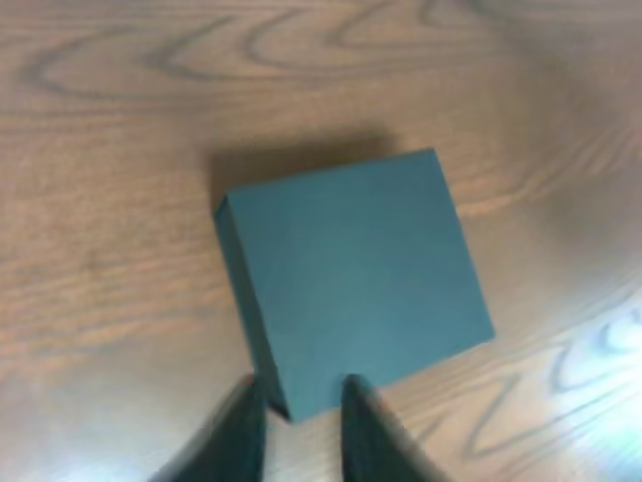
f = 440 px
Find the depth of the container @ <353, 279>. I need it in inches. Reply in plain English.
Around 14 in.

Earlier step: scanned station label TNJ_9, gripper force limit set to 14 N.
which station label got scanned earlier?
TNJ_9

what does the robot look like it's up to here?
Probably approaching a box to pick it up

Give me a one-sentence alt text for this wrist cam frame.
A dark teal box sits at an angle on a wood-grain surface, with two blurry dark gripper tips at the bottom edge.

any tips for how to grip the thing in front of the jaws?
Align jaws with two opposite sides, close gently

